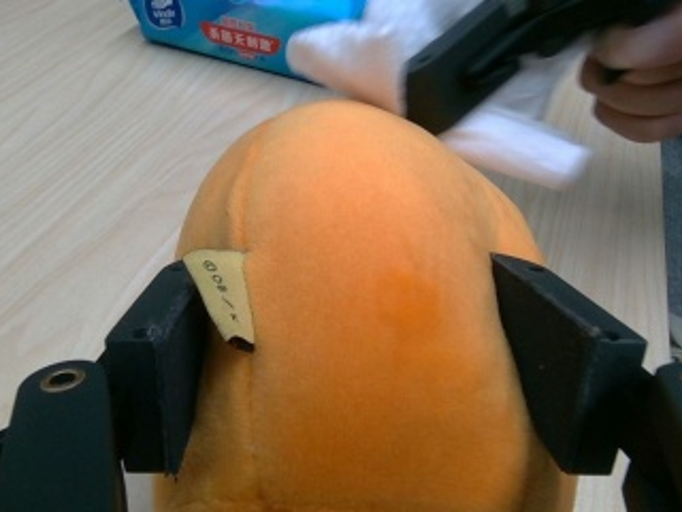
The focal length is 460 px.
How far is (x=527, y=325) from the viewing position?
0.09 m

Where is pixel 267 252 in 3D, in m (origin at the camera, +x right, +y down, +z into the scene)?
(-0.014, -0.001, 0.084)

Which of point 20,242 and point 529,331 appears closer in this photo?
point 529,331

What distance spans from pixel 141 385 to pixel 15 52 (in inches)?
15.00

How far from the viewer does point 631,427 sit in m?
0.07

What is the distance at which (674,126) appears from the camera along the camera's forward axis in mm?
191

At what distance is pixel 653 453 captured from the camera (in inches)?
2.63

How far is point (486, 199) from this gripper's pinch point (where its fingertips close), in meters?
0.04

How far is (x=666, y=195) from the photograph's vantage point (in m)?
1.20

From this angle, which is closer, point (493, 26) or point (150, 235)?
point (493, 26)

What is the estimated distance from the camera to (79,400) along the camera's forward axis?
0.190 feet

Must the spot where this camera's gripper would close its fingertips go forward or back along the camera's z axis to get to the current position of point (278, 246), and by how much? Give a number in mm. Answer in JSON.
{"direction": "back", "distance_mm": 30}

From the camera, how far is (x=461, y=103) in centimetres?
13.5

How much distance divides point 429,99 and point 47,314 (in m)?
0.18

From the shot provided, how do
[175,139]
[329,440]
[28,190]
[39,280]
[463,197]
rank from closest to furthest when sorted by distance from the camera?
[329,440], [463,197], [39,280], [28,190], [175,139]

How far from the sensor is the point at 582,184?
268 millimetres

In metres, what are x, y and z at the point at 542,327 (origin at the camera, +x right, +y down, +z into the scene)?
(0.034, 0.012, 0.081)

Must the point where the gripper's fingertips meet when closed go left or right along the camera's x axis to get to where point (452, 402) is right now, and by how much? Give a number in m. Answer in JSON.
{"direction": "right", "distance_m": 0.017}

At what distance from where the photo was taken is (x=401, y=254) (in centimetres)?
8.4

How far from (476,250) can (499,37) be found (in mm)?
71

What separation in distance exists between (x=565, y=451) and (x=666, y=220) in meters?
1.30

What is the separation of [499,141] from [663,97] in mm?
86

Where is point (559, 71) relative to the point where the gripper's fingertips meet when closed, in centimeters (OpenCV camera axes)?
(6.6, -6.5, 3.3)

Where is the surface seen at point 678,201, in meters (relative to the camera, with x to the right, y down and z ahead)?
(0.827, -0.133, 1.188)

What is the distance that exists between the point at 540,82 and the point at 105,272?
194 mm

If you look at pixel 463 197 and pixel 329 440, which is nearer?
pixel 329 440

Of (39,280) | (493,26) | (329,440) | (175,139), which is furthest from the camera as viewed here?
(175,139)
